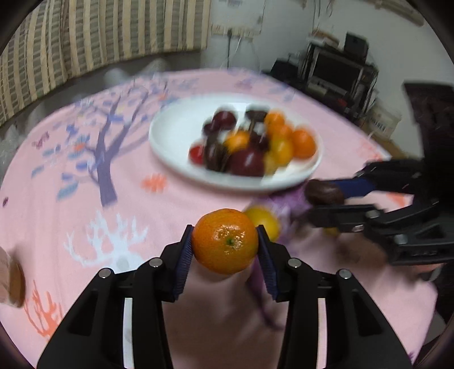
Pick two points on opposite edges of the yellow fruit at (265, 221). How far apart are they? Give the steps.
True size ≈ 3.4 cm
Edges: (250, 206), (279, 235)
Size in pixels = √((279 − 250)² + (235 − 206)²) = 41 px
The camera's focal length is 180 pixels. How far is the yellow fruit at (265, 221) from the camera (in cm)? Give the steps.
Depth = focal length × true size ÷ size in pixels = 180 × 3.4 ÷ 41 = 14.9 cm
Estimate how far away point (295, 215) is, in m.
0.180
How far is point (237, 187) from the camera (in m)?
0.163
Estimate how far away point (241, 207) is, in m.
0.180
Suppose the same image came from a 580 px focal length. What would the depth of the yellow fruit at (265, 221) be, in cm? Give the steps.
Depth = focal length × true size ÷ size in pixels = 580 × 3.4 ÷ 41 = 48.1 cm
